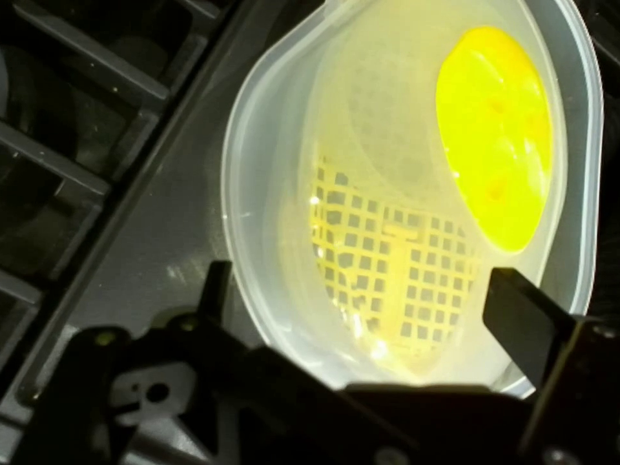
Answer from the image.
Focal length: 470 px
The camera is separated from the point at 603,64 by 38.9 cm.
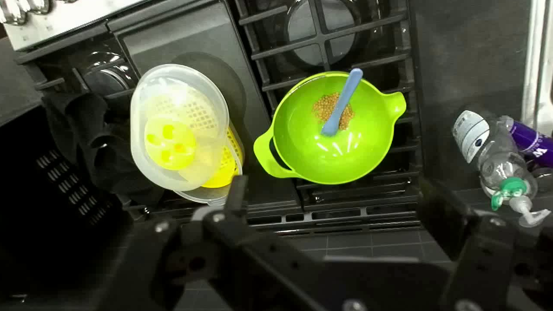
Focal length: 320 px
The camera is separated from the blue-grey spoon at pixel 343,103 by 49.0 cm.
